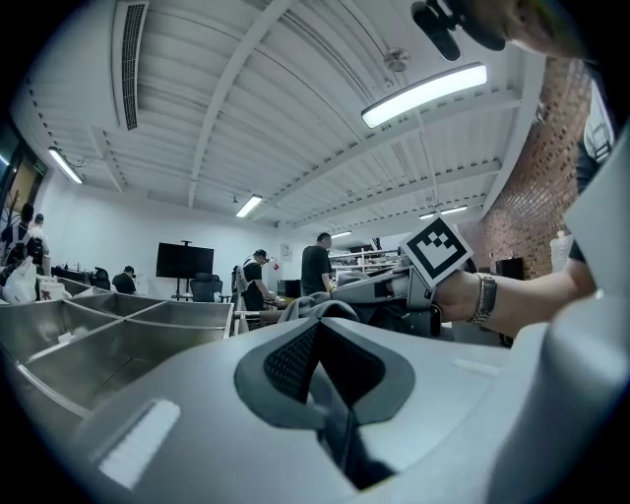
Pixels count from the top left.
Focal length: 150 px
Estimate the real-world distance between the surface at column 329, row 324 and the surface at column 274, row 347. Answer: roughly 40 mm
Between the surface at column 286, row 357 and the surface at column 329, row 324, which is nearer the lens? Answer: the surface at column 286, row 357
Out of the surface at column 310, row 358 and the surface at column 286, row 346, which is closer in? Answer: the surface at column 286, row 346
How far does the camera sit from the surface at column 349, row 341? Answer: roughly 70 mm
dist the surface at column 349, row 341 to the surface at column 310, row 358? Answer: roughly 39 mm
